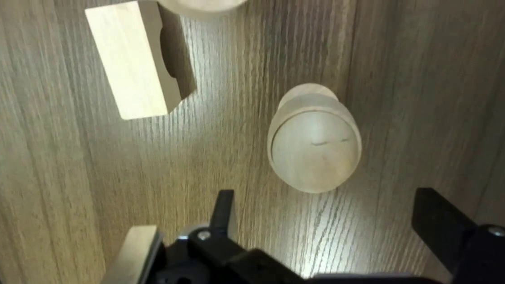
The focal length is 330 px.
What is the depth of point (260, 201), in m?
0.249
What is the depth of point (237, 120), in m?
0.221
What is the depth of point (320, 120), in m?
0.148
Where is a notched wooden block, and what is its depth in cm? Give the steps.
Location: (126, 24)
Endpoints: (104, 67), (161, 52)
Apparent span = √((161 − 104)² + (67 − 52)²) = 59 px
True span ≈ 3.2 cm
Depth = focal length × true span / apparent span = 330 × 3.2 / 59 = 17.9 cm
